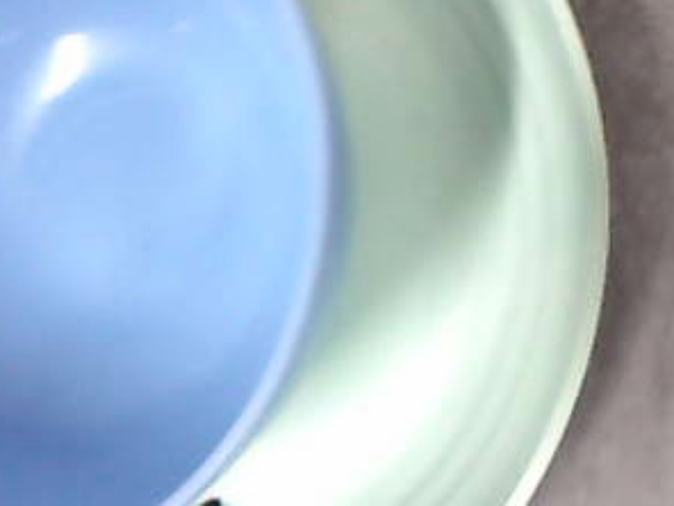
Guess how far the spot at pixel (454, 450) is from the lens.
Approximately 212 millimetres.

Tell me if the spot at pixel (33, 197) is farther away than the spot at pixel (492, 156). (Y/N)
Y.

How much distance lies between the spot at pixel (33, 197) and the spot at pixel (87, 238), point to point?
Approximately 16 millimetres.

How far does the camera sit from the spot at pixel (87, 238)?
Approximately 251 millimetres.

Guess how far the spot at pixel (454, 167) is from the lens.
Approximately 222 millimetres.

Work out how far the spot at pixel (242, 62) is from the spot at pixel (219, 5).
Approximately 15 millimetres.

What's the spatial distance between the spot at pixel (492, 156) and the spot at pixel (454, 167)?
Approximately 9 millimetres.

